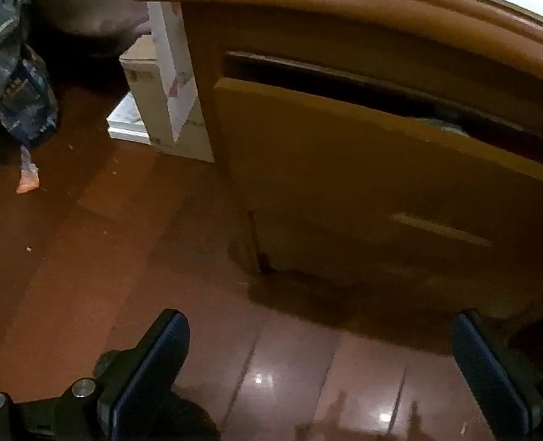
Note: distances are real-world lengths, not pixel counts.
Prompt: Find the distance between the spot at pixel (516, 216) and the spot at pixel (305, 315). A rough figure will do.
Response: 14 inches

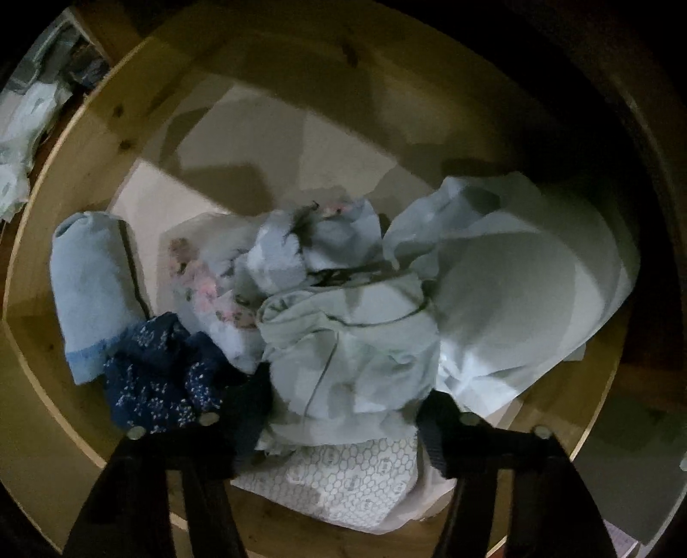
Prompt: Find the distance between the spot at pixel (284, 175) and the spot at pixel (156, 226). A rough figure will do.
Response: 3 inches

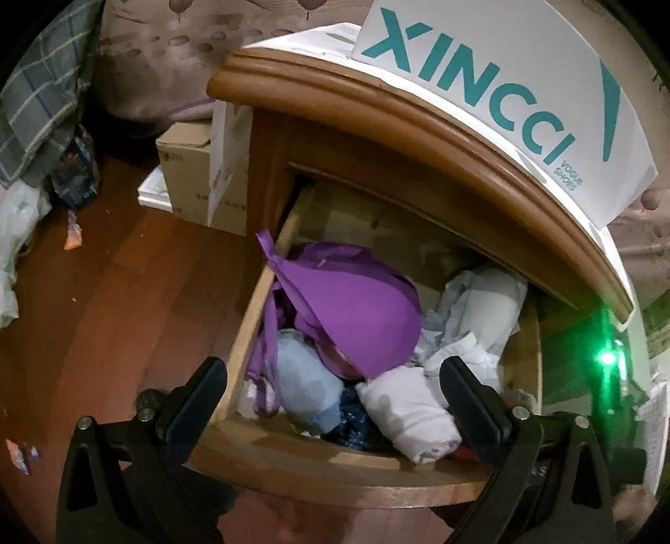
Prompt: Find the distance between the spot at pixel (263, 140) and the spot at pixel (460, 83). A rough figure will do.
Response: 5 inches

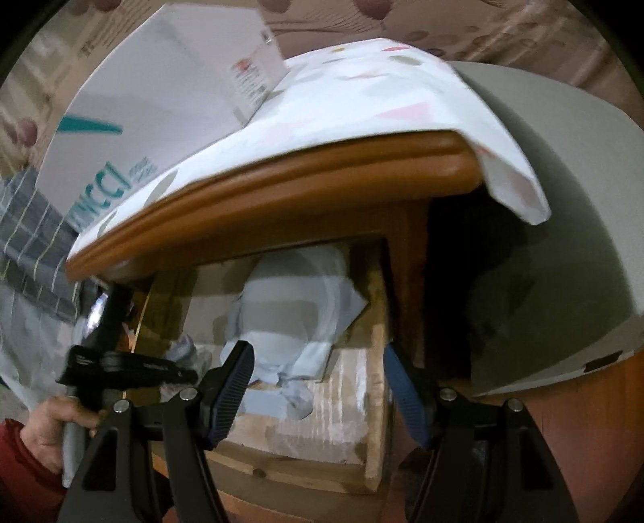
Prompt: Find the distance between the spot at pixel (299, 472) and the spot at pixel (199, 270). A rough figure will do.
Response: 15 inches

